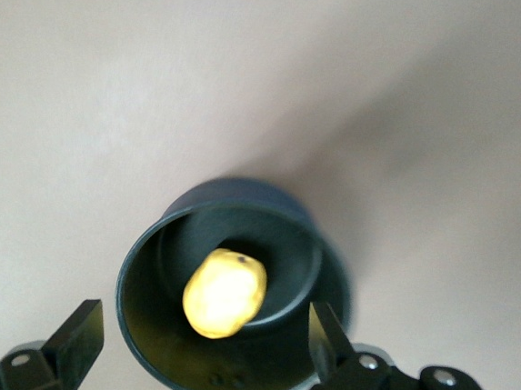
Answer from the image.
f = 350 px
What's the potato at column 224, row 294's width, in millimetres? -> 60 mm
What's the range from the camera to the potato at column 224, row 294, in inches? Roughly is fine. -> 11 in or so.
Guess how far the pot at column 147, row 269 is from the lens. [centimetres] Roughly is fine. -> Close to 31 cm.
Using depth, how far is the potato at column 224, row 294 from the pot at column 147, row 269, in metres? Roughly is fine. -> Estimated: 0.08 m.
